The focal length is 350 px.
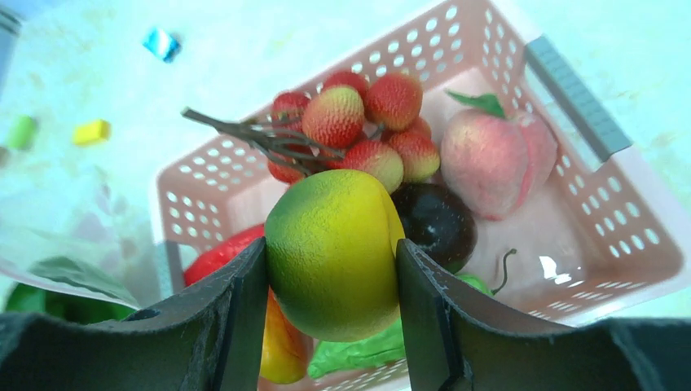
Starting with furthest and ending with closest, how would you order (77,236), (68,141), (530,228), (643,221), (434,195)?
(68,141) > (77,236) > (530,228) > (434,195) > (643,221)

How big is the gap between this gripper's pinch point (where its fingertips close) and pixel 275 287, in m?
0.03

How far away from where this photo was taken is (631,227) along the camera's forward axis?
183 millimetres

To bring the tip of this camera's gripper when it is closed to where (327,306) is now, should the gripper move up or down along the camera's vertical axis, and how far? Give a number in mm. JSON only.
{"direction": "down", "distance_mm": 18}

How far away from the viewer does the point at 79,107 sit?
504mm

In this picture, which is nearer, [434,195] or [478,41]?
[434,195]

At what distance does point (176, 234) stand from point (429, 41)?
239 millimetres

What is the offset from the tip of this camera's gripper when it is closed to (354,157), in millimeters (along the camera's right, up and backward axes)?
(9, 44, -58)

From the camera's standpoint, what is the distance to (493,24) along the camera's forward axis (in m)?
0.23

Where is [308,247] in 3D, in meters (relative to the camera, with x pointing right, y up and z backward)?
(-0.013, -0.017, -0.123)

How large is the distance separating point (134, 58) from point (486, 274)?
1.717ft

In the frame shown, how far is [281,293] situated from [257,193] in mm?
227

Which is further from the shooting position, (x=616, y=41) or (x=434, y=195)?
(x=616, y=41)

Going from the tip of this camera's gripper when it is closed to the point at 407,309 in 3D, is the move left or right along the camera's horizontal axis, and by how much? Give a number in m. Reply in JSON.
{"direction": "right", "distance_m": 0.025}

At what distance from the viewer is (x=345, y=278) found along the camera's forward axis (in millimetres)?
122

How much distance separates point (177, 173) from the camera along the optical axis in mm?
294

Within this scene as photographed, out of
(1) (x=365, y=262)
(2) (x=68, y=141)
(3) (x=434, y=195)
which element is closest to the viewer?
(1) (x=365, y=262)

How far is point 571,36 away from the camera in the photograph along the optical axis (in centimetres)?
27.8

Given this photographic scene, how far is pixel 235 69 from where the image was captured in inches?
15.99

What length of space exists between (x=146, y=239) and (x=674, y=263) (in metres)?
0.43

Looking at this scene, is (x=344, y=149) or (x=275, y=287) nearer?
(x=275, y=287)

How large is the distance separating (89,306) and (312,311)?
26.0cm

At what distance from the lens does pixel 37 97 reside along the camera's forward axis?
55.4cm

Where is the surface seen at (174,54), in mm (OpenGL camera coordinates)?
(-223, 186, -456)

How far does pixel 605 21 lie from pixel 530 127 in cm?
14.4

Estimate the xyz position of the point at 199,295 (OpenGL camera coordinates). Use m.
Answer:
(-0.036, -0.024, -0.086)

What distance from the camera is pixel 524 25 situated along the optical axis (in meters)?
0.20
